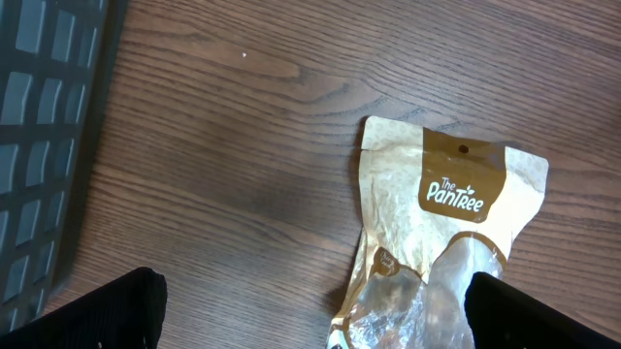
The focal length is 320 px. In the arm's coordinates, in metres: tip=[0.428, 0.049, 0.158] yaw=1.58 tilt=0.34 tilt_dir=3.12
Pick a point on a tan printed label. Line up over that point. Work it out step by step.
Tan printed label: pixel (464, 171)
Spot straight below the gripper: (308, 193)
Error right in the image ~ 0.113 m
Error up in the image ~ 0.022 m
Image right, in the arm's axes = (cos(yaw), sin(yaw)) = (cos(1.58), sin(1.58)) = (-0.009, 1.000)
Image up, in the arm's axes = (-sin(yaw), cos(yaw)) = (-1.000, -0.009)
Move = error right * image right + error up * image up = 0.113 * (-0.009, 1.000) + 0.022 * (-1.000, -0.009) = (-0.023, 0.113) m
Target = tip + move = (0.428, 0.049) + (-0.023, 0.113) = (0.405, 0.162) m
Length of the move = sqrt((-0.023)**2 + 0.113**2) = 0.115 m
Already lined up (within 0.02 m)? 0.115 >= 0.02, so no
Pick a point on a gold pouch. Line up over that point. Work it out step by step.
Gold pouch: pixel (453, 189)
Spot straight below the gripper: (308, 193)
Error right in the image ~ 0.106 m
Error up in the image ~ 0.009 m
Image right, in the arm's axes = (cos(yaw), sin(yaw)) = (cos(1.58), sin(1.58)) = (-0.009, 1.000)
Image up, in the arm's axes = (-sin(yaw), cos(yaw)) = (-1.000, -0.009)
Move = error right * image right + error up * image up = 0.106 * (-0.009, 1.000) + 0.009 * (-1.000, -0.009) = (-0.010, 0.106) m
Target = tip + move = (0.428, 0.049) + (-0.010, 0.106) = (0.418, 0.155) m
Length of the move = sqrt((-0.010)**2 + 0.106**2) = 0.106 m
Already lined up (within 0.02 m)? 0.106 >= 0.02, so no
